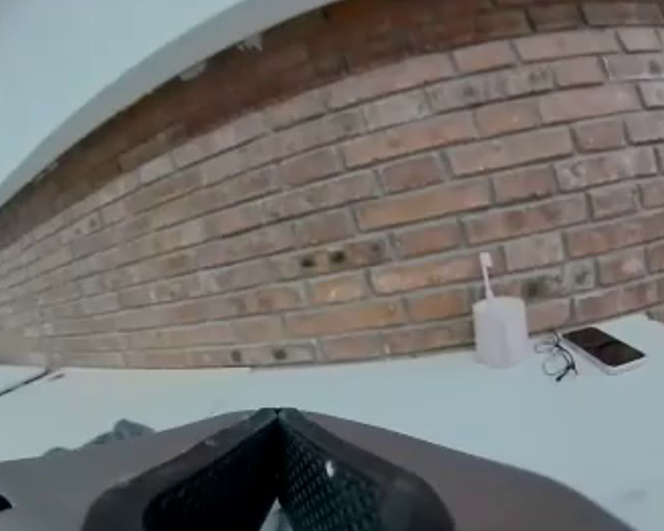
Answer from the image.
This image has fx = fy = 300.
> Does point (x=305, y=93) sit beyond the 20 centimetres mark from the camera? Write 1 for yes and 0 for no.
1
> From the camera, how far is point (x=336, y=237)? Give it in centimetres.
57.4
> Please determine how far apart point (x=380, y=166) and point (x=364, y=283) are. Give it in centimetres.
21.6
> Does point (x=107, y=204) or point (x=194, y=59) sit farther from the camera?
point (x=107, y=204)
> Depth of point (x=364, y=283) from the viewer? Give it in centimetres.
57.6
